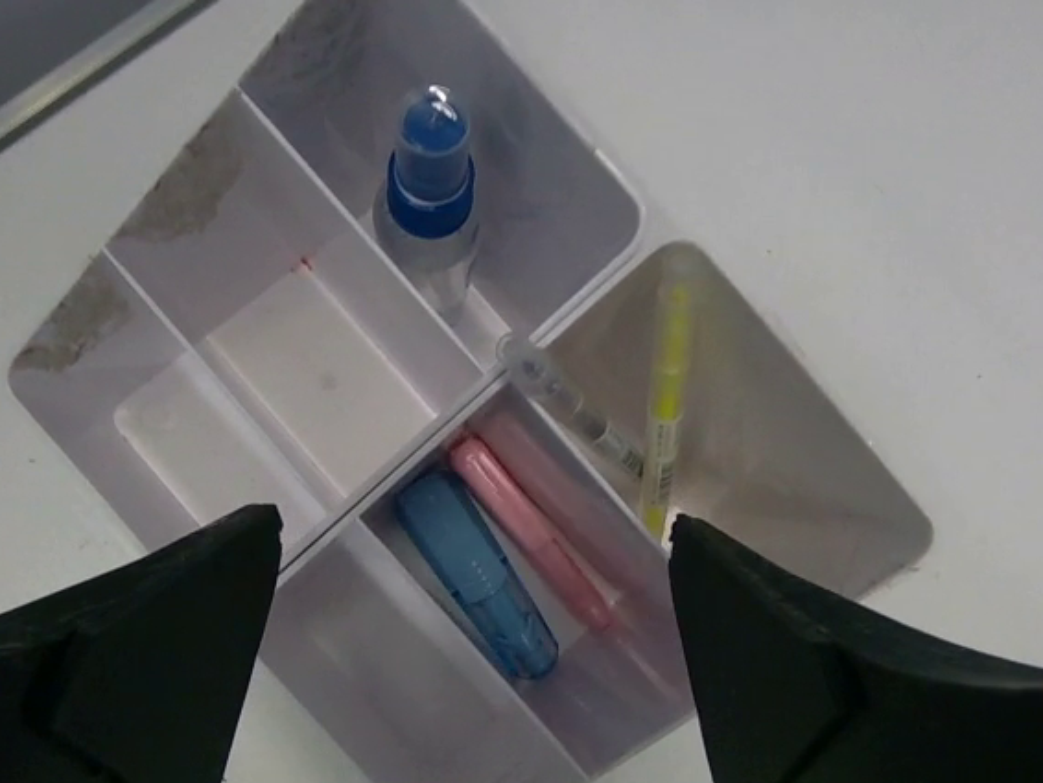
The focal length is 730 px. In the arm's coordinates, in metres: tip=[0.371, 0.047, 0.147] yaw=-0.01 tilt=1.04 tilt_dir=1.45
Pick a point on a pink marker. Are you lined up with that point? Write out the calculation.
Pink marker: pixel (472, 459)
Spot straight below the gripper: (429, 540)
Gap right in the image ≈ 0.015 m
Gap up in the image ≈ 0.027 m
Image right, in the arm's axes = (cos(yaw), sin(yaw)) = (cos(-0.01), sin(-0.01)) = (1.000, -0.010)
Image up, in the arm's axes = (-sin(yaw), cos(yaw)) = (0.010, 1.000)
Move = gap right × image right + gap up × image up = 0.015 × (1.000, -0.010) + 0.027 × (0.010, 1.000) = (0.015, 0.027) m
New position = tip + move = (0.371, 0.047) + (0.015, 0.027) = (0.386, 0.074) m
Length of the move = √(0.015² + 0.027²) = 0.031 m
Lined up (within 0.02 m)? 0.031 ≥ 0.02, so no
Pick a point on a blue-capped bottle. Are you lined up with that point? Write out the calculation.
Blue-capped bottle: pixel (422, 212)
Spot straight below the gripper: (429, 540)
Gap right in the image ≈ -0.010 m
Gap up in the image ≈ 0.079 m
Image right, in the arm's axes = (cos(yaw), sin(yaw)) = (cos(-0.01), sin(-0.01)) = (1.000, -0.010)
Image up, in the arm's axes = (-sin(yaw), cos(yaw)) = (0.010, 1.000)
Move = gap right × image right + gap up × image up = -0.010 × (1.000, -0.010) + 0.079 × (0.010, 1.000) = (-0.009, 0.079) m
New position = tip + move = (0.371, 0.047) + (-0.009, 0.079) = (0.362, 0.126) m
Length of the move = √((-0.009)² + 0.079²) = 0.080 m
Lined up (within 0.02 m)? 0.080 ≥ 0.02, so no
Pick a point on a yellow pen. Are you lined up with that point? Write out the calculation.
Yellow pen: pixel (677, 286)
Spot straight below the gripper: (429, 540)
Gap right in the image ≈ 0.047 m
Gap up in the image ≈ 0.055 m
Image right, in the arm's axes = (cos(yaw), sin(yaw)) = (cos(-0.01), sin(-0.01)) = (1.000, -0.010)
Image up, in the arm's axes = (-sin(yaw), cos(yaw)) = (0.010, 1.000)
Move = gap right × image right + gap up × image up = 0.047 × (1.000, -0.010) + 0.055 × (0.010, 1.000) = (0.048, 0.055) m
New position = tip + move = (0.371, 0.047) + (0.048, 0.055) = (0.419, 0.102) m
Length of the move = √(0.048² + 0.055²) = 0.073 m
Lined up (within 0.02 m)? 0.073 ≥ 0.02, so no
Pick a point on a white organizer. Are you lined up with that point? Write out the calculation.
White organizer: pixel (238, 358)
Spot straight below the gripper: (429, 540)
Gap right in the image ≈ -0.072 m
Gap up in the image ≈ 0.067 m
Image right, in the arm's axes = (cos(yaw), sin(yaw)) = (cos(-0.01), sin(-0.01)) = (1.000, -0.010)
Image up, in the arm's axes = (-sin(yaw), cos(yaw)) = (0.010, 1.000)
Move = gap right × image right + gap up × image up = -0.072 × (1.000, -0.010) + 0.067 × (0.010, 1.000) = (-0.071, 0.068) m
New position = tip + move = (0.371, 0.047) + (-0.071, 0.068) = (0.300, 0.115) m
Length of the move = √((-0.071)² + 0.068²) = 0.098 m
Lined up (within 0.02 m)? 0.098 ≥ 0.02, so no
